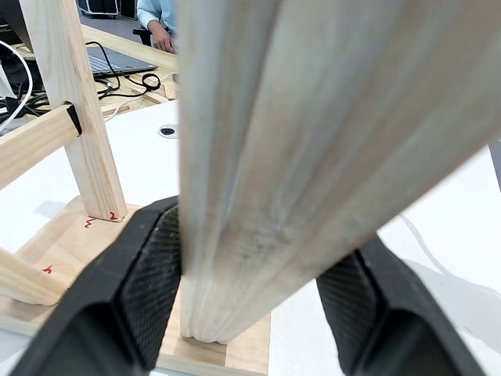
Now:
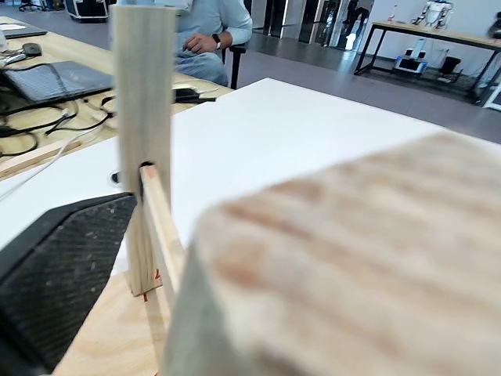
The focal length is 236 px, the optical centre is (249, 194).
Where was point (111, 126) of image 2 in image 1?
[151, 97]
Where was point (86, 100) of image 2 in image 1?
[127, 77]
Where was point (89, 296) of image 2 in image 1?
on the gripper
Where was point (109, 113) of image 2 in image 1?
[148, 88]
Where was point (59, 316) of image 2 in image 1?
on the gripper
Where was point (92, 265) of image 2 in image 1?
on the gripper
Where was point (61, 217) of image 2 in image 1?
on the gripper
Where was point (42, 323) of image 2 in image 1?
on the gripper
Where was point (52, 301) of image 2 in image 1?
on the gripper
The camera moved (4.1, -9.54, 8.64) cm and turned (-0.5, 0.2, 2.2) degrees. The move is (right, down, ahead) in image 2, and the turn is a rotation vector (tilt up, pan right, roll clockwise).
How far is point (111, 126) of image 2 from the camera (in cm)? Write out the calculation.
Match in image 1: (151, 97)
Lens distortion: small
Corrected for the turn = (151, 97) rotated by (0.5, -0.2, -2.2) degrees = (146, 98)
Disparity in x = 146 − 111 = 35 px
Pixels from centre = 146 − 249 = -103 px
Depth = (focal length × move right − pixels from centre × move ahead) ÷ disparity = (236 × 4.1 − (-103) × 8.64) ÷ 35 = (967.6 − (-889.92)) ÷ 35 = 1857.52 ÷ 35 = 53.1 cm
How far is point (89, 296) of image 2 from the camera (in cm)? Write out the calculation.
Match in image 1: it moves with the camera, so can't triangulate
Estimated depth ≈ 6.5 cm
